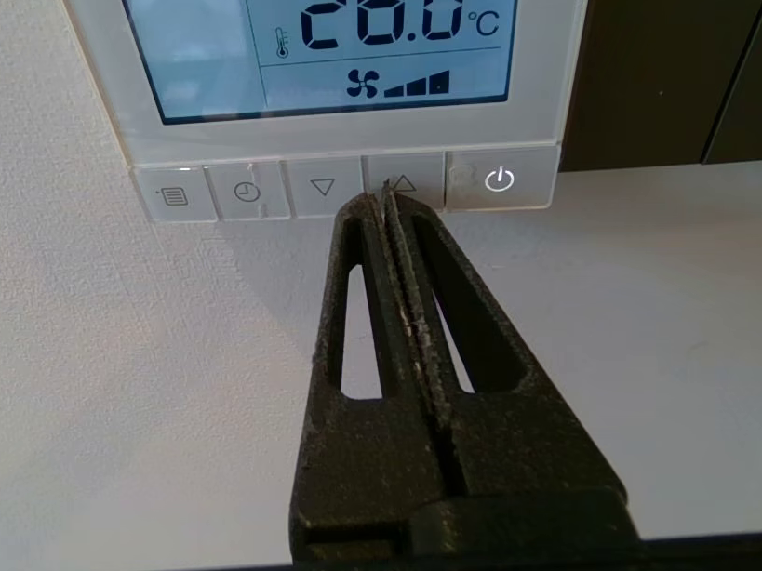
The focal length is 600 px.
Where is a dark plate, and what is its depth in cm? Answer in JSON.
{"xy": [727, 35], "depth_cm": 9.8}
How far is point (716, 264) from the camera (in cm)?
14.6
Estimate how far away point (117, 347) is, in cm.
18.2
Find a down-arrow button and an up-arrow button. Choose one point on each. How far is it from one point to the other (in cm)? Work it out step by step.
Down-arrow button: pixel (321, 186), depth ≈ 11.9 cm
Up-arrow button: pixel (414, 179), depth ≈ 11.7 cm
Offset across the image ≈ 1.8 cm
Depth offset = 11.9 − 11.7 = 0.2 cm
Distance = √(offset across the image² + depth offset²) = √(1.8² + 0.2²) = 1.8 cm
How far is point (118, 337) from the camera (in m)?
0.18
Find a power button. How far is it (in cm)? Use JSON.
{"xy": [499, 179], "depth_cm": 11.4}
